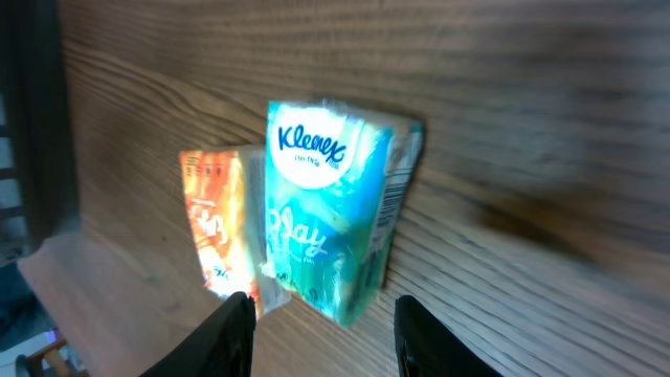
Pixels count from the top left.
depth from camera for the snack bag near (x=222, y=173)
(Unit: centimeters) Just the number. 14.2
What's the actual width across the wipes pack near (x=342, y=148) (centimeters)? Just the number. 4.8
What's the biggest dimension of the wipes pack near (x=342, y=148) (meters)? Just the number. 0.072
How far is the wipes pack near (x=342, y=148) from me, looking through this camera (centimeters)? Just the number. 10.6
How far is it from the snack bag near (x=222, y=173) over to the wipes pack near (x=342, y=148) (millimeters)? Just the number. 61
